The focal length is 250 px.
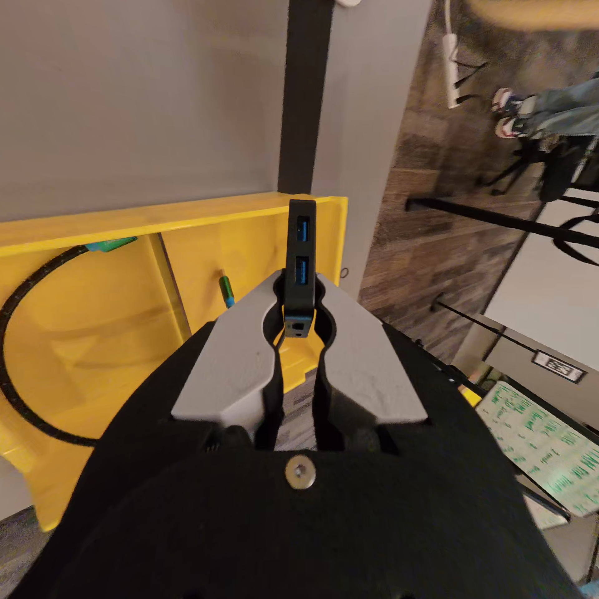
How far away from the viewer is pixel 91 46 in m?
0.160

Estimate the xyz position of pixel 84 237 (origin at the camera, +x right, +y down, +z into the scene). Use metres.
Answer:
(-0.104, -0.030, 0.122)

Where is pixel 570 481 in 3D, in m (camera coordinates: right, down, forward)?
(0.738, 0.496, 0.684)

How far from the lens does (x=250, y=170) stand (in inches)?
10.00

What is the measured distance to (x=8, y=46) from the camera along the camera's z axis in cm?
14.3

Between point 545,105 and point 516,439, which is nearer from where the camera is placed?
point 516,439

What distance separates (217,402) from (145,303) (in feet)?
0.758

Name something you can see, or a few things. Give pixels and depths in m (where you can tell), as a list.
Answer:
- yellow bin [97, 311]: 0.231 m
- braided cable [19, 291]
- black switch [300, 259]: 0.111 m

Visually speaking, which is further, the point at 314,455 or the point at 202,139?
the point at 202,139

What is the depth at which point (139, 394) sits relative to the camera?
68 millimetres

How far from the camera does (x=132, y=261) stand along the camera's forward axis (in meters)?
0.228

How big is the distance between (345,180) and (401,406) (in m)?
0.325

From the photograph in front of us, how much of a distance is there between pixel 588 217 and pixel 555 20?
78.44 inches

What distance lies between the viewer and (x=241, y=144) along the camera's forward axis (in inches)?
9.38

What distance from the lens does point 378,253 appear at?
167.0 centimetres

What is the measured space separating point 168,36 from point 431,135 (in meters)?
1.665

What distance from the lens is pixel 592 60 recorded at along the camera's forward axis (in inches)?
83.02

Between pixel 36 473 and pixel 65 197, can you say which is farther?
pixel 36 473
